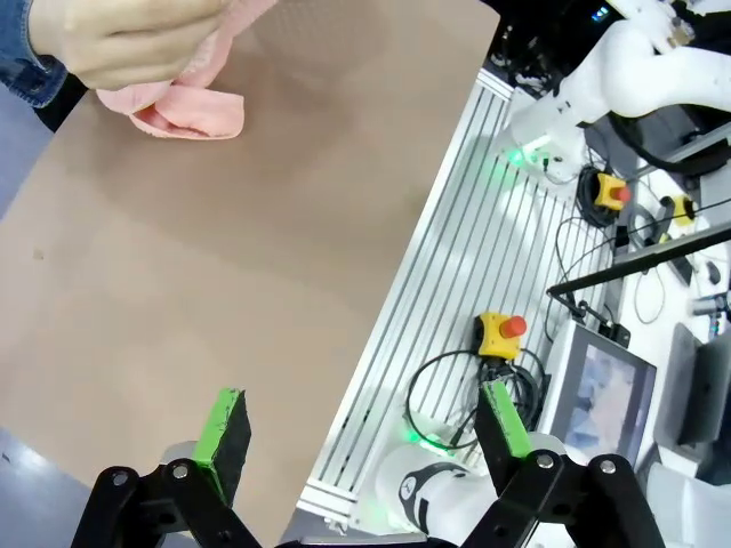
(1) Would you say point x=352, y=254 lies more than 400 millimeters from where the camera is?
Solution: yes
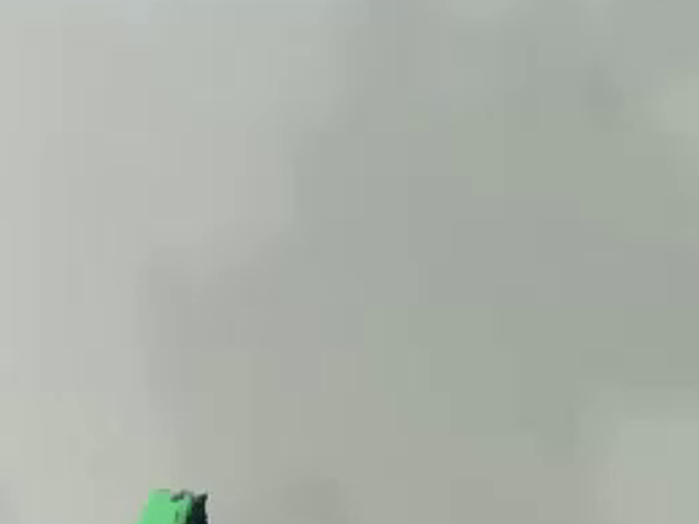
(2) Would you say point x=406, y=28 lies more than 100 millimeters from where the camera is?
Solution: yes
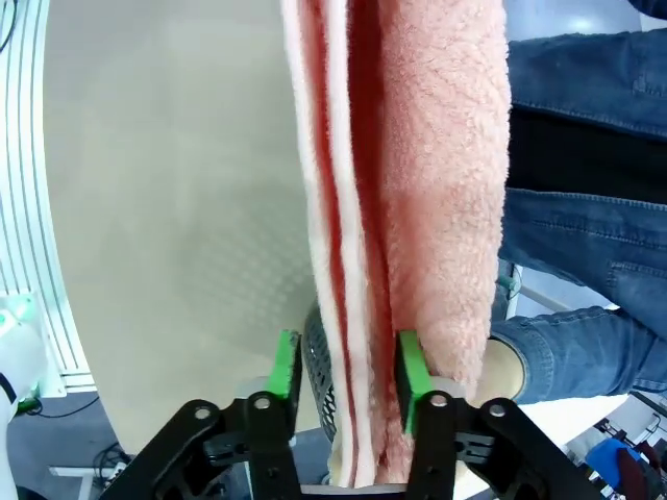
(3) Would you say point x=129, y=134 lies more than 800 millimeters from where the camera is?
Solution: no
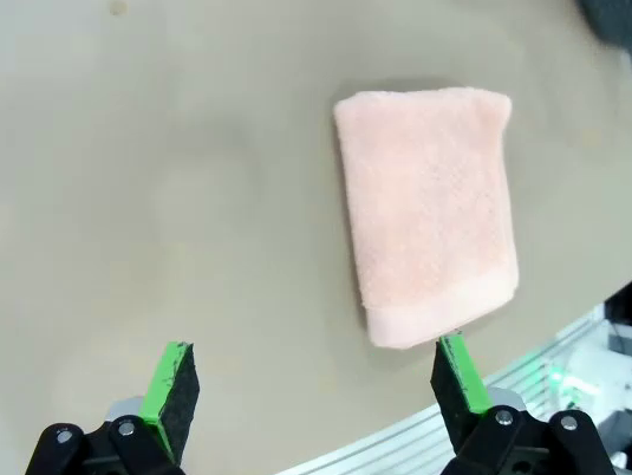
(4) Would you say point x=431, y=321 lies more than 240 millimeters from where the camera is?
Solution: yes
